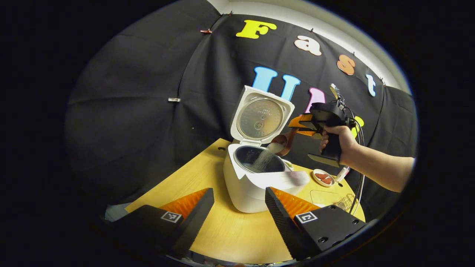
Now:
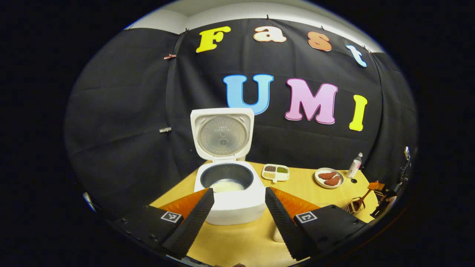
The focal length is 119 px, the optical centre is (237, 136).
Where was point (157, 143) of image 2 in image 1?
[161, 112]
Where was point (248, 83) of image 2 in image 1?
[277, 80]
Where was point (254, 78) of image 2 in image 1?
[284, 76]
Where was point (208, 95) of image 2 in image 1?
[233, 78]
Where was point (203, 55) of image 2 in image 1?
[242, 41]
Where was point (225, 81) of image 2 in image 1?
[256, 70]
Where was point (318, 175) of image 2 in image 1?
[315, 174]
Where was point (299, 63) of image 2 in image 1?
[324, 77]
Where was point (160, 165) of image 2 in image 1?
[155, 139]
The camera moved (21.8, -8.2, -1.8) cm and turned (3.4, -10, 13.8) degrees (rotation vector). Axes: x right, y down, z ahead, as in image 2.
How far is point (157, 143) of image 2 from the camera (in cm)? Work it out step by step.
Match in image 1: (161, 112)
Lens distortion: too large to triangulate
Estimated depth: about 79.9 cm
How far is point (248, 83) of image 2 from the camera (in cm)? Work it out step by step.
Match in image 1: (277, 80)
Lens distortion: too large to triangulate
Estimated depth: about 70.5 cm
